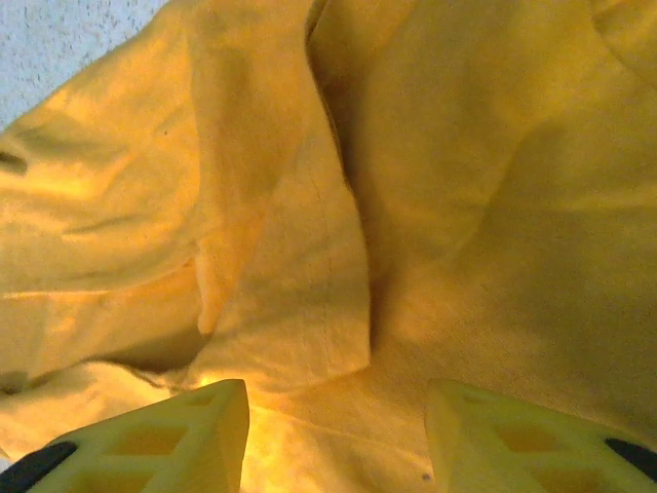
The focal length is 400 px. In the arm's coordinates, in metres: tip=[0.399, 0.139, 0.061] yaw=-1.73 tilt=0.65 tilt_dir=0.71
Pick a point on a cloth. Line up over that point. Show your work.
Cloth: at (336, 204)
Where the gripper would land: (400, 352)
Offset right in the image: about -0.020 m
Offset up in the image: about 0.047 m
Image right, in the arm's axes = (cos(yaw), sin(yaw)) = (cos(-1.73), sin(-1.73)) = (-0.159, -0.987)
Image up, in the arm's axes = (-sin(yaw), cos(yaw)) = (0.987, -0.159)
Move = offset right * image right + offset up * image up = -0.020 * (-0.159, -0.987) + 0.047 * (0.987, -0.159) = (0.050, 0.012) m
Target = tip + move = (0.399, 0.139) + (0.050, 0.012) = (0.449, 0.151) m
Length of the move = sqrt(0.050^2 + 0.012^2) = 0.051 m
Lined up already (within 0.02 m)? 0.051 >= 0.02, so no
